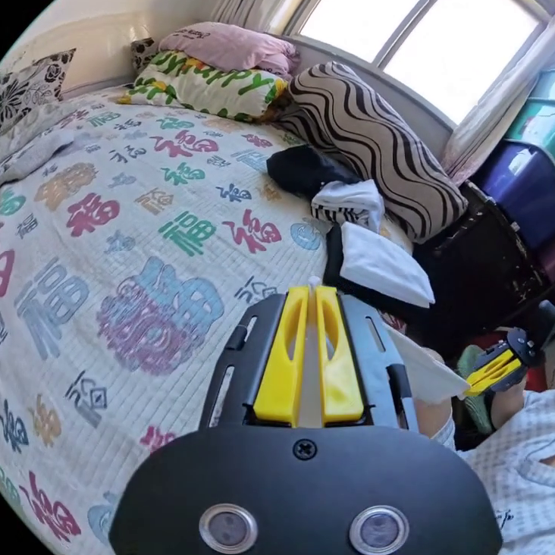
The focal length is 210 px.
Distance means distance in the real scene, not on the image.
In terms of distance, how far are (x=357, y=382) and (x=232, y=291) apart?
1.001ft

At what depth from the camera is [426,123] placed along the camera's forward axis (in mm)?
849

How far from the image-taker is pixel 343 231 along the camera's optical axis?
45.5 cm

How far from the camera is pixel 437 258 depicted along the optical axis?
29.53 inches

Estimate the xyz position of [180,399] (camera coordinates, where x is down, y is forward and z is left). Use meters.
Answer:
(0.153, 0.233, 0.129)

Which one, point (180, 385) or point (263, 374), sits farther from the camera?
point (180, 385)

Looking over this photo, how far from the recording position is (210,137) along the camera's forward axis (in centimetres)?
65.5

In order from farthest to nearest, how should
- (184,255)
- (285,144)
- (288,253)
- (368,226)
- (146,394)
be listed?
(285,144), (368,226), (288,253), (184,255), (146,394)

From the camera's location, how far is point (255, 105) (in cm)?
81.6

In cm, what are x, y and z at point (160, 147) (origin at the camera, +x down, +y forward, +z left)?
(-38.7, 52.9, 36.7)

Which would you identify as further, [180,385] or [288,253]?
[288,253]

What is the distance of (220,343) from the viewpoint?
0.960ft

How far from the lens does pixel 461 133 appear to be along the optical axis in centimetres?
72.6

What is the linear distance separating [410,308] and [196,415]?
19.41 inches

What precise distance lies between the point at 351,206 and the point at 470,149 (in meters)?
0.974

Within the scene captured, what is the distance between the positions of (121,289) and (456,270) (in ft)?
3.587

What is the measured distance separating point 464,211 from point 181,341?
41.31 inches

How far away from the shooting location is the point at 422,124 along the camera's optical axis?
0.859m

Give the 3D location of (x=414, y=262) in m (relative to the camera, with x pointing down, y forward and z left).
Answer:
(-0.039, 0.455, -0.336)

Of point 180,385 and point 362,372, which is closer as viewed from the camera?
point 362,372

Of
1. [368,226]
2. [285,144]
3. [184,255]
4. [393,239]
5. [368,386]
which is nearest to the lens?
[368,386]

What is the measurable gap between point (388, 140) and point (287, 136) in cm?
49.9

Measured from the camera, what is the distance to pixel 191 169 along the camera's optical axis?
0.503m
